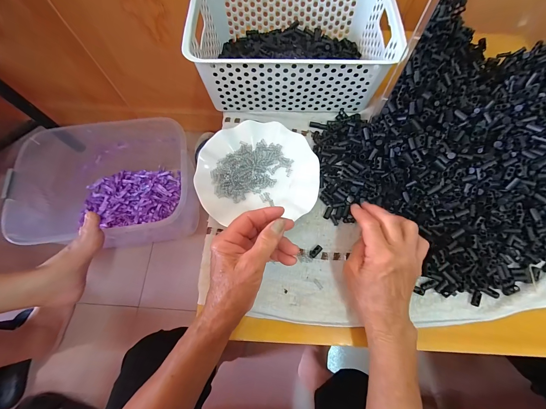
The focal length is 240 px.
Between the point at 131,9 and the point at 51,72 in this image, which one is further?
the point at 51,72

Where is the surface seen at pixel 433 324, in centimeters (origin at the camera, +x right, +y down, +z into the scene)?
(20.8, 15.6, 31.2)

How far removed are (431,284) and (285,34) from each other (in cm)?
46.6

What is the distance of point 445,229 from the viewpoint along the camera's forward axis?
0.32 metres

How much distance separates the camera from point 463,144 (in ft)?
1.09

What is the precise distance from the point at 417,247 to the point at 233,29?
1.619ft

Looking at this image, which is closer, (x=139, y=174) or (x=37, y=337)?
(x=37, y=337)

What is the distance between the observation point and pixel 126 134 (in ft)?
2.94

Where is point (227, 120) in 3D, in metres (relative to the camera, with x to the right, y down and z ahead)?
(-0.081, -0.149, 0.425)

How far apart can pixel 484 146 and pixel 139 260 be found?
0.93 meters

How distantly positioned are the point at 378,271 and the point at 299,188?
16.1 cm

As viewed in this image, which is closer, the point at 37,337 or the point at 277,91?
the point at 277,91

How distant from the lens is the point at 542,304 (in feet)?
1.02

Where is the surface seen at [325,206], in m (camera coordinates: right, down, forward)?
(0.081, 0.003, 0.367)

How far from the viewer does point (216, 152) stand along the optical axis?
0.38 metres

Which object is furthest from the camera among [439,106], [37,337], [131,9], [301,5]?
[37,337]

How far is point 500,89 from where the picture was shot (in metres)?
0.35

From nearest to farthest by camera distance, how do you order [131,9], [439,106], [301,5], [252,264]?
[252,264], [439,106], [301,5], [131,9]

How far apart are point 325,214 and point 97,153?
37.55 inches

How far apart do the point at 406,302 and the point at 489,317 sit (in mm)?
136

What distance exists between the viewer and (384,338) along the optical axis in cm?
25.8

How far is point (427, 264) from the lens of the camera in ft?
1.05

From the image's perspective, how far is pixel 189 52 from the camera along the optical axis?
0.33 meters
